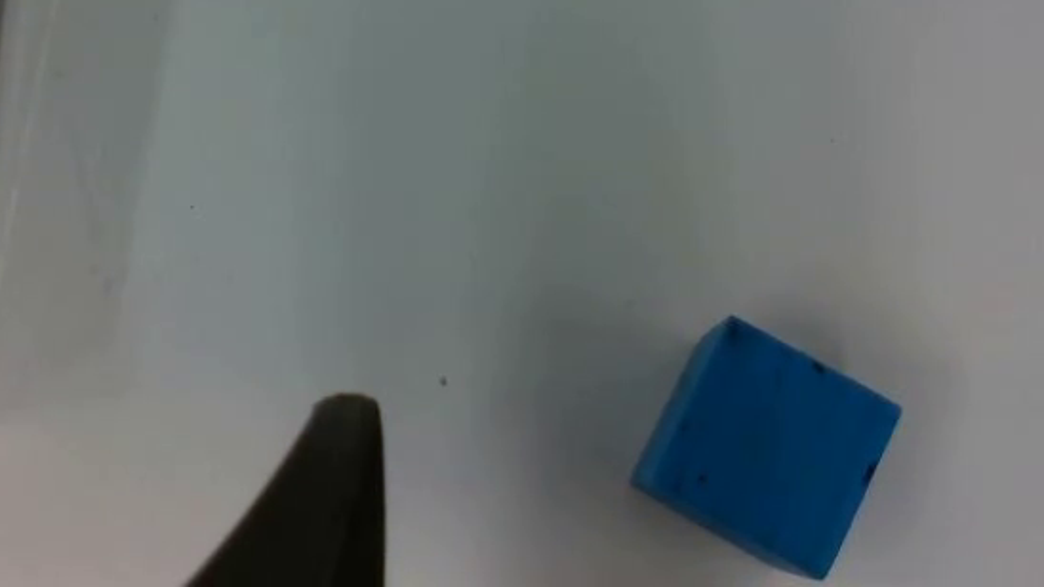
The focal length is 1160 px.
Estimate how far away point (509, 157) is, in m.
0.383
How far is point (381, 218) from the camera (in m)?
0.379
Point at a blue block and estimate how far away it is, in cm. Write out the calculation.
Location: (766, 469)
Endpoints: (723, 538), (812, 359)
Size in pixels = sqrt((812 - 723)**2 + (538 - 359)**2) = 200 px
True size ~ 5.2 cm
Depth = focal length * true size / size in pixels = 1160 * 5.2 / 200 = 30.2 cm
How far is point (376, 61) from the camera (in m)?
0.396
